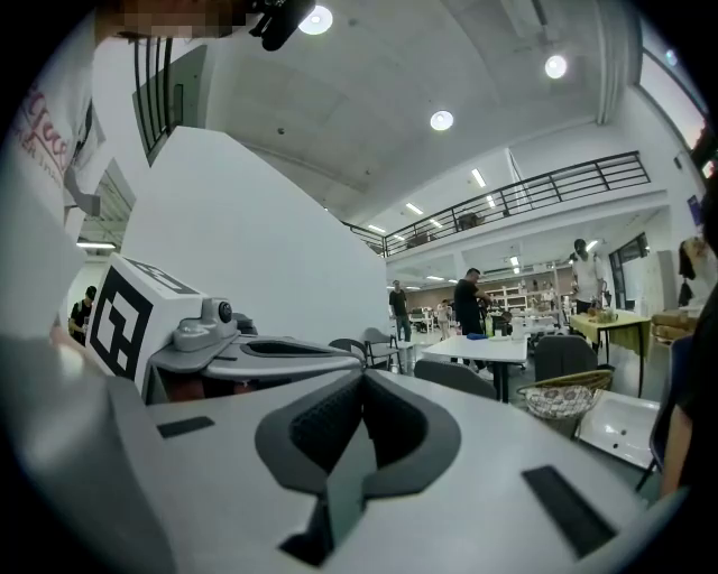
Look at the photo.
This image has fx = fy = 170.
| distance from camera to point (350, 286) (m) | 2.7 |
| point (457, 228) to point (321, 265) depth separation (m) | 1.6 |
| point (222, 175) depth estimate (m) | 1.4 |
| foreground pick, point (297, 220) vs point (403, 148) | point (297, 220) |
| estimated depth of point (344, 241) (m) | 2.8 |
| real distance point (222, 175) to point (457, 228) (m) | 4.9 |
| range point (344, 241) to point (297, 220) (m) | 0.9 |
